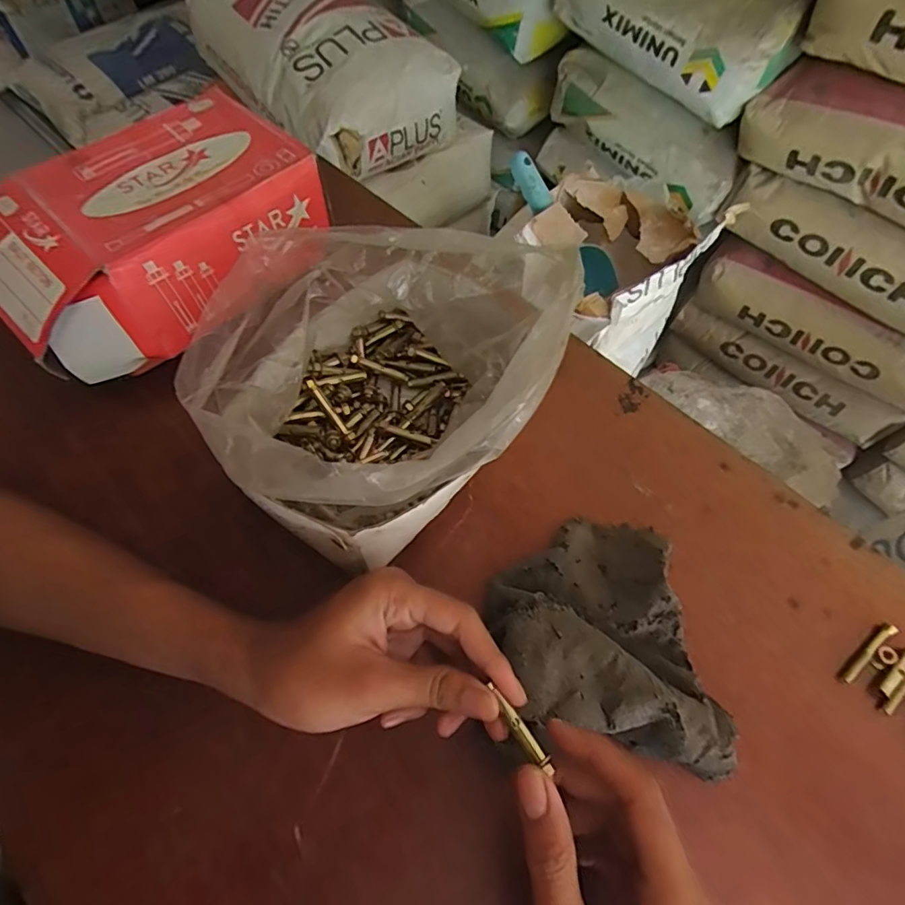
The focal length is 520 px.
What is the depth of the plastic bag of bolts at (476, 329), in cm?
33.5
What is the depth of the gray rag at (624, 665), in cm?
30.2
